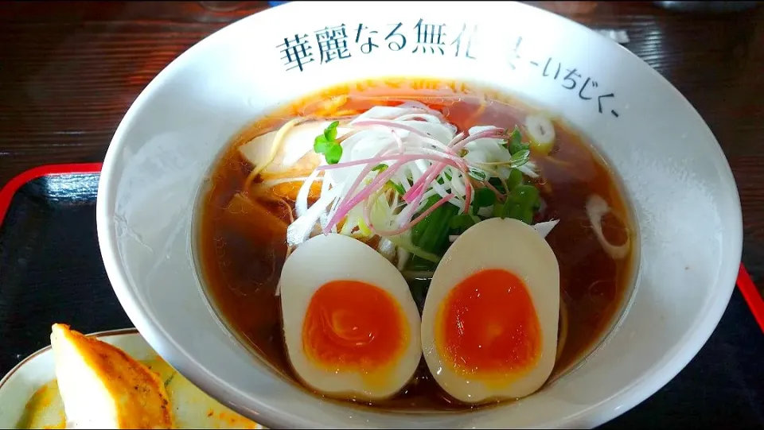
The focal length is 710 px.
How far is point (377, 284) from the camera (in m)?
0.213
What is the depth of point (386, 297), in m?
0.211
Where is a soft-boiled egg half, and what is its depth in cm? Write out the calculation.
Pixel: (493, 313)
Endpoints: (477, 402), (509, 219)
Apparent size = sqrt((509 - 477)^2 + (402 - 219)^2) = 186 px
Actual size ≈ 5.4 cm
Distance = focal length * actual size / apparent size = 710 * 5.4 / 186 = 20.6 cm
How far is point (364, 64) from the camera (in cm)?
28.9
